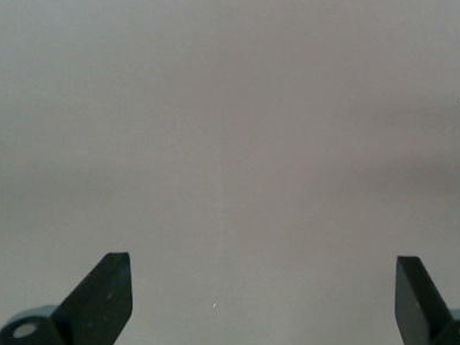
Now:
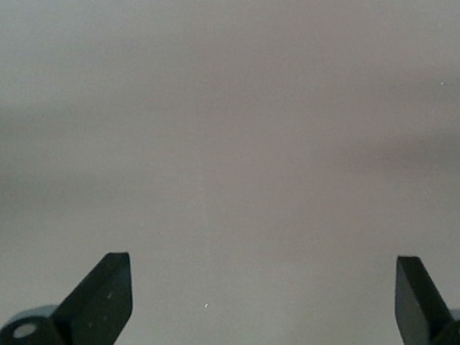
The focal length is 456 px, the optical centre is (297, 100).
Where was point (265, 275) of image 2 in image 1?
[276, 277]
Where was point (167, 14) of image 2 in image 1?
[201, 16]
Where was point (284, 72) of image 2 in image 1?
[310, 79]
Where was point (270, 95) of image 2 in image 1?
[294, 101]
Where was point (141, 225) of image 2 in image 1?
[158, 220]
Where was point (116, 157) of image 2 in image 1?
[140, 151]
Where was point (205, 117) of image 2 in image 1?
[230, 118]
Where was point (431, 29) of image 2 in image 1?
[453, 47]
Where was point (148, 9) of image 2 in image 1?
[183, 10]
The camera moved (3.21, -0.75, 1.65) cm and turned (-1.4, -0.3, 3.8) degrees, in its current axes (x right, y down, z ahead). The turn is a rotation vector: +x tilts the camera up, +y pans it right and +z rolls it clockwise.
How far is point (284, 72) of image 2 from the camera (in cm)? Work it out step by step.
Same point in image 1: (310, 79)
Lens distortion: small
Without the rotation = (310, 79) rotated by (1.4, 0.3, -3.8) degrees = (311, 67)
Parallax in x = 311 - 284 = 27 px
Pixels from centre = 311 - 297 = 14 px
Depth = (focal length × move right - pixels from centre × move ahead) / parallax = (456 × 3.21 - 14 × 1.65) / 27 = (1463.76 - 23.1) / 27 = 1440.66 / 27 = 53.4 cm
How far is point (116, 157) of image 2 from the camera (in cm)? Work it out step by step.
Same point in image 1: (140, 151)
Lens distortion: small
Without the rotation = (140, 151) rotated by (1.4, 0.3, -3.8) degrees = (146, 150)
Parallax in x = 146 - 116 = 30 px
Pixels from centre = 146 - 297 = -151 px
Depth = (focal length × move right - pixels from centre × move ahead) / parallax = (456 × 3.21 - (-151) × 1.65) / 30 = (1463.76 - (-249.15)) / 30 = 1712.91 / 30 = 57.1 cm
